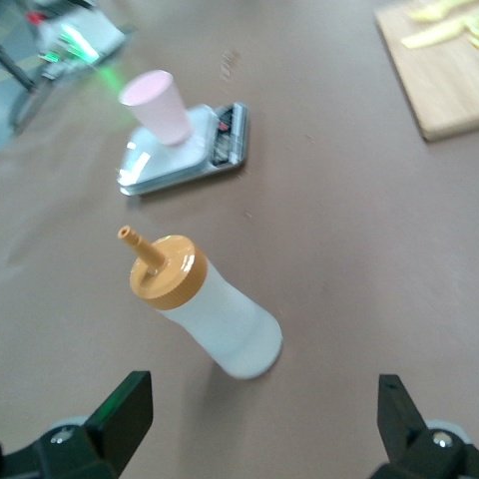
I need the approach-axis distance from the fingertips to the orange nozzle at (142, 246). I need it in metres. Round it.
0.10 metres
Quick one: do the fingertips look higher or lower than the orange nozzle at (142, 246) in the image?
lower
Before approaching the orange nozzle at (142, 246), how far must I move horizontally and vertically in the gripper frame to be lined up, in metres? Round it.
left: 0.09 metres, then up: 0.05 metres
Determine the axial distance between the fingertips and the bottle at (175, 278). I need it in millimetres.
97 millimetres
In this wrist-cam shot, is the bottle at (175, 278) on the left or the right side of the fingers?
left
